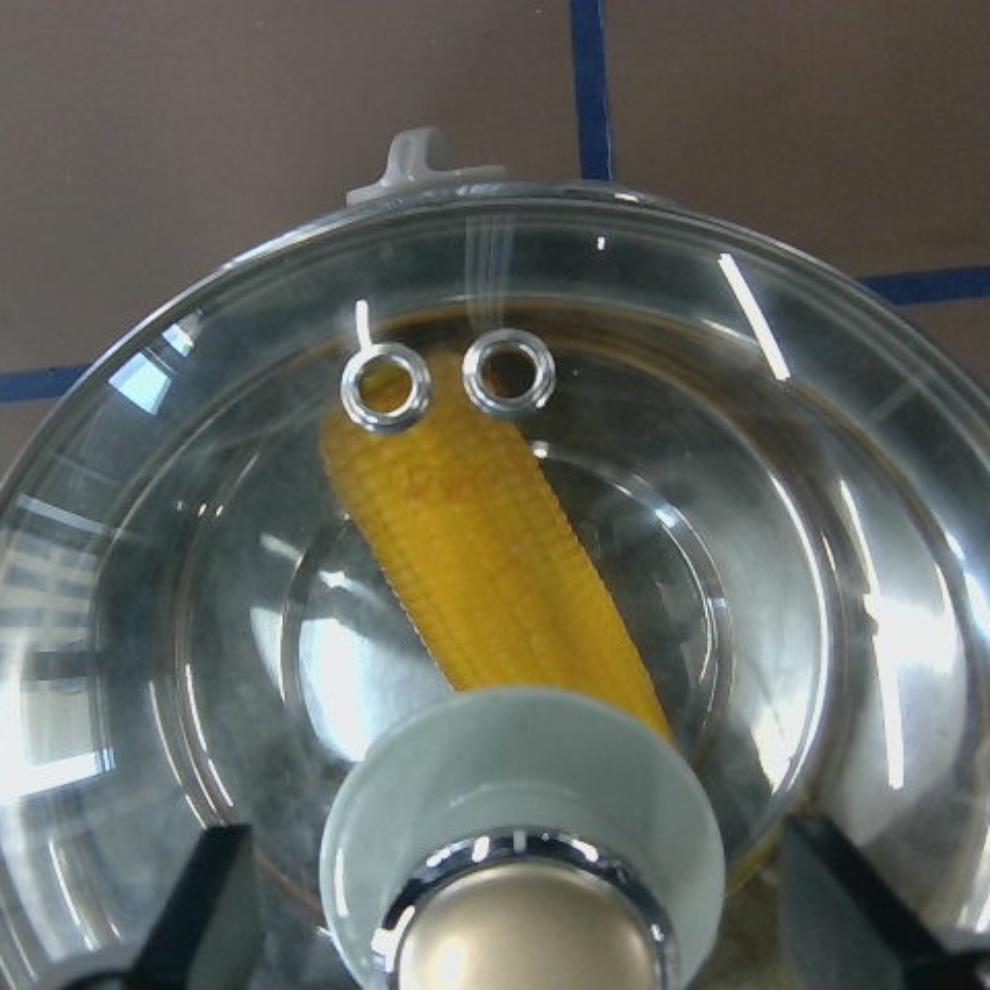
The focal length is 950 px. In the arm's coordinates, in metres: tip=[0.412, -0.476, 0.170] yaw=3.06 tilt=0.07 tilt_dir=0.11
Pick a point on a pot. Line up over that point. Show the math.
Pot: pixel (840, 557)
Going straight down, the gripper lands at: (512, 846)
Offset right in the image ≈ 0.090 m
Offset up in the image ≈ 0.029 m
Image right, in the arm's axes = (cos(yaw), sin(yaw)) = (cos(3.06), sin(3.06)) = (-0.997, 0.082)
Image up, in the arm's axes = (-sin(yaw), cos(yaw)) = (-0.082, -0.997)
Move = offset right × image right + offset up × image up = 0.090 × (-0.997, 0.082) + 0.029 × (-0.082, -0.997) = (-0.092, -0.022) m
New position = tip + move = (0.412, -0.476) + (-0.092, -0.022) = (0.320, -0.498) m
Length of the move = √((-0.092)² + (-0.022)²) = 0.095 m
Lined up before moving (within 0.02 m)? 0.095 ≥ 0.02, so no
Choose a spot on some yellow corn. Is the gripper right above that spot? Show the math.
Yellow corn: pixel (450, 500)
Going straight down, the gripper lands at: (512, 846)
Offset right in the image ≈ -0.013 m
Offset up in the image ≈ 0.050 m
Image right, in the arm's axes = (cos(yaw), sin(yaw)) = (cos(3.06), sin(3.06)) = (-0.997, 0.082)
Image up, in the arm's axes = (-sin(yaw), cos(yaw)) = (-0.082, -0.997)
Move = offset right × image right + offset up × image up = -0.013 × (-0.997, 0.082) + 0.050 × (-0.082, -0.997) = (0.009, -0.051) m
New position = tip + move = (0.412, -0.476) + (0.009, -0.051) = (0.421, -0.527) m
Length of the move = √(0.009² + (-0.051)²) = 0.052 m
Lined up (within 0.02 m)? 0.052 ≥ 0.02, so no
